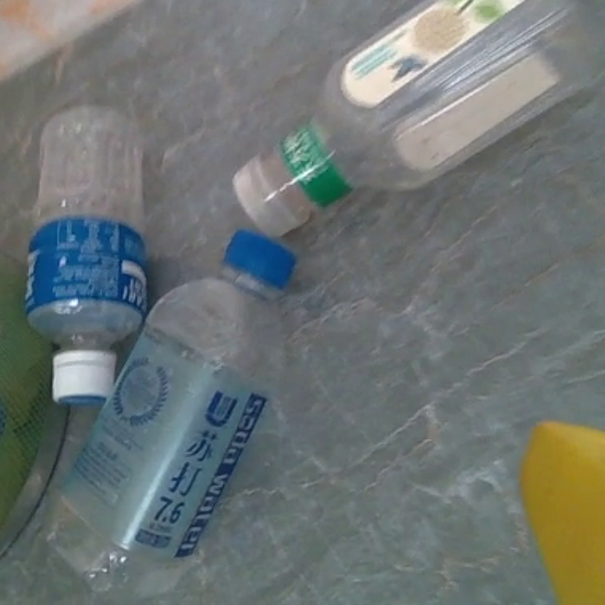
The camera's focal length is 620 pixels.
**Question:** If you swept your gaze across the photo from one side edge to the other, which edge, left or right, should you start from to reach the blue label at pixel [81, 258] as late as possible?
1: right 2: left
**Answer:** 1

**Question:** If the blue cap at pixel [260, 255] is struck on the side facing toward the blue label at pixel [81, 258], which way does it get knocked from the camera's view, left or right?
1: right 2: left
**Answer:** 1

